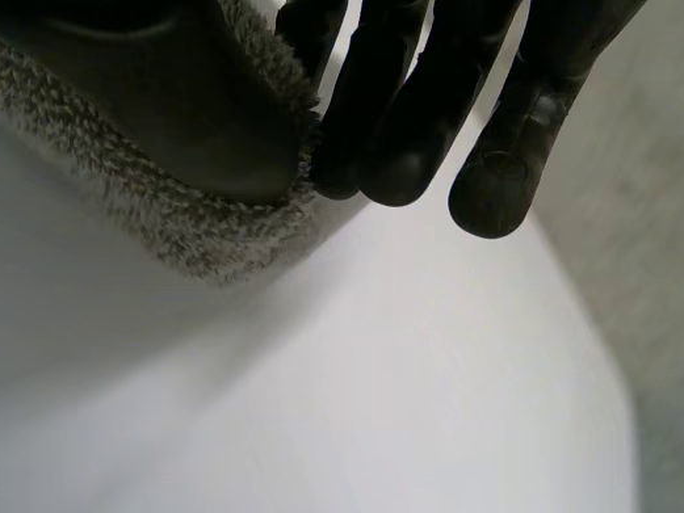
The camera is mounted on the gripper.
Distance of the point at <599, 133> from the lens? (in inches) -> The estimated depth of the point at <599, 133> from the camera is 23.3 inches.
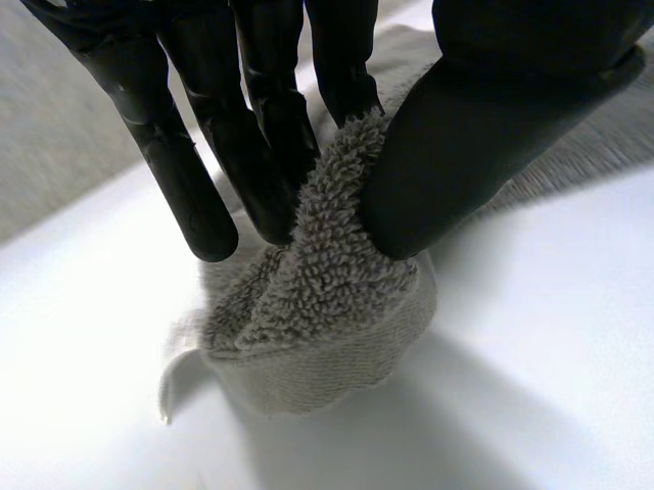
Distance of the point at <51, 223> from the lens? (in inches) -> The estimated depth of the point at <51, 223> from the camera is 21.4 inches.
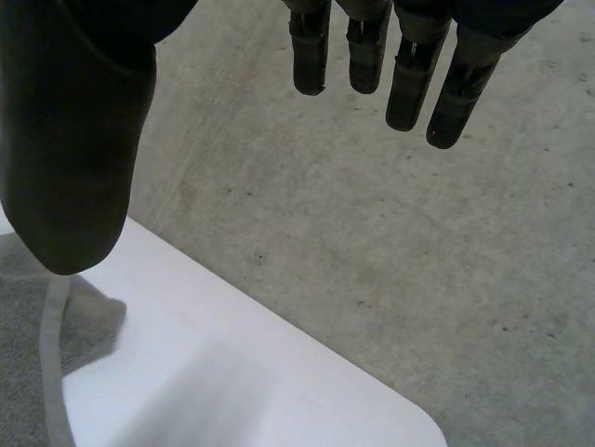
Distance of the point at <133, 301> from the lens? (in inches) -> The estimated depth of the point at <133, 301> from the camera is 21.1 inches.
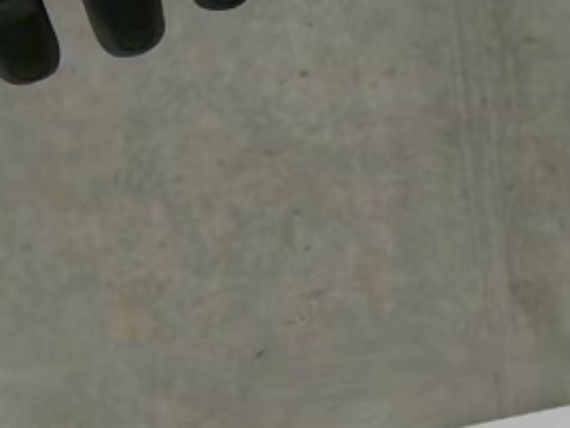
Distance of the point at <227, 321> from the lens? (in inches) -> The estimated depth of the point at <227, 321> from the camera is 27.1 inches.
